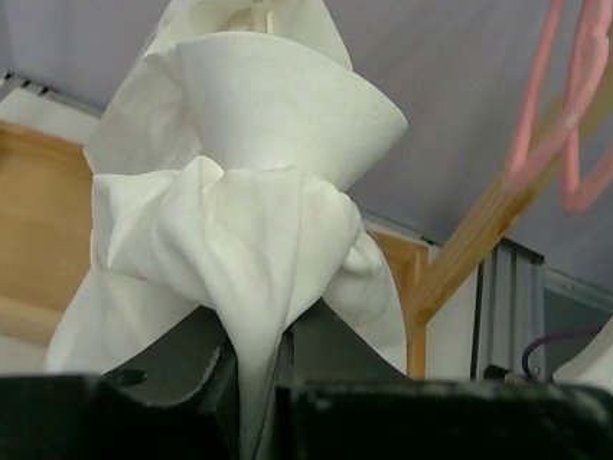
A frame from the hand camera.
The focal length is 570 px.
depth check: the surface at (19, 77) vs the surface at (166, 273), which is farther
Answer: the surface at (19, 77)
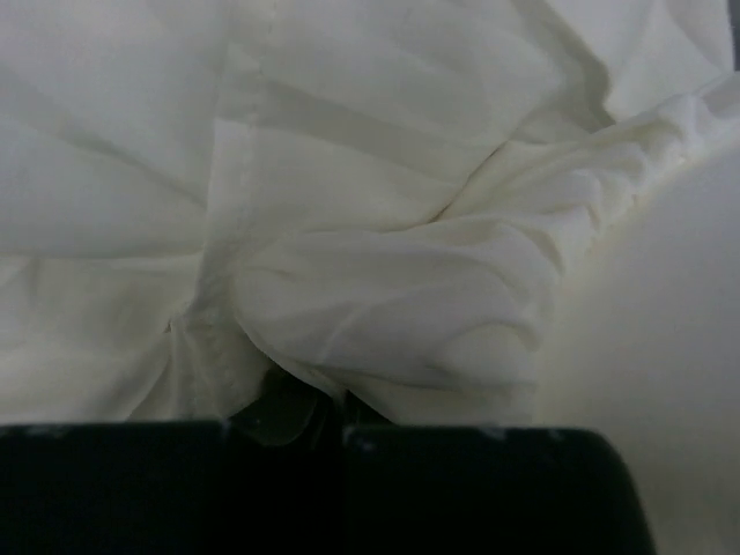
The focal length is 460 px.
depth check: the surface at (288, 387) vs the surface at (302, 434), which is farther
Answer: the surface at (288, 387)
